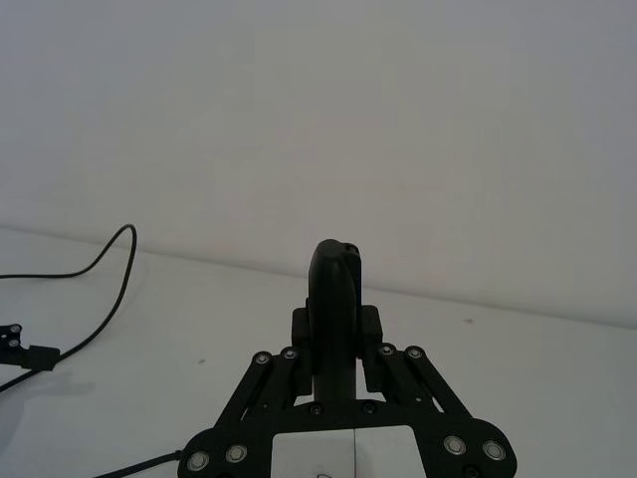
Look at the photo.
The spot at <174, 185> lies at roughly 50.9 cm from the camera.
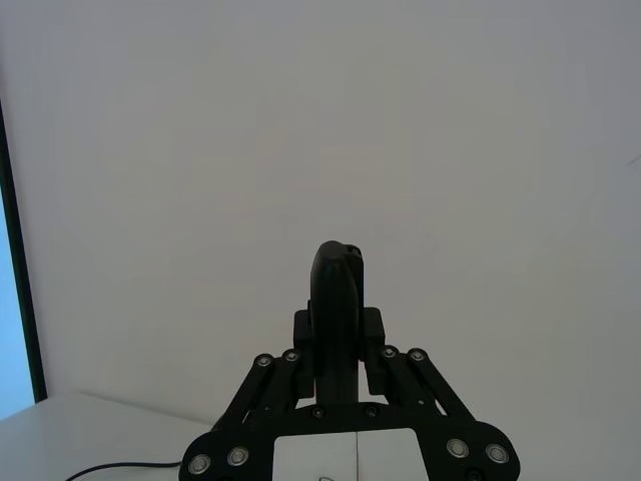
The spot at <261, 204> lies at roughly 50.8 cm from the camera.
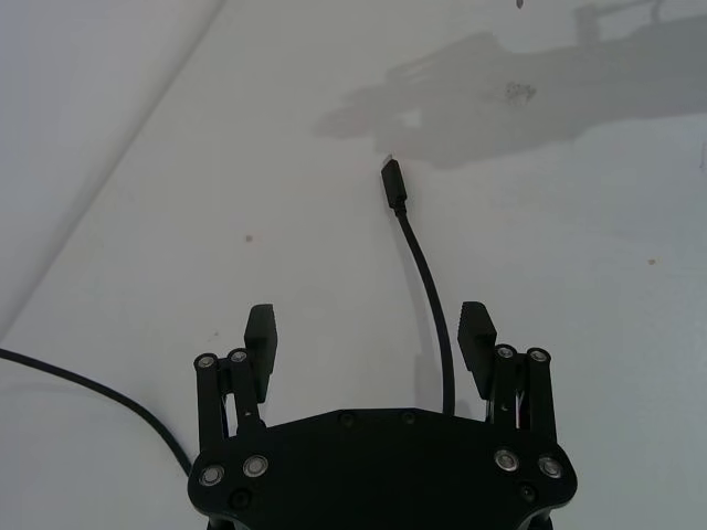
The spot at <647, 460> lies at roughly 16.7 cm from the camera.
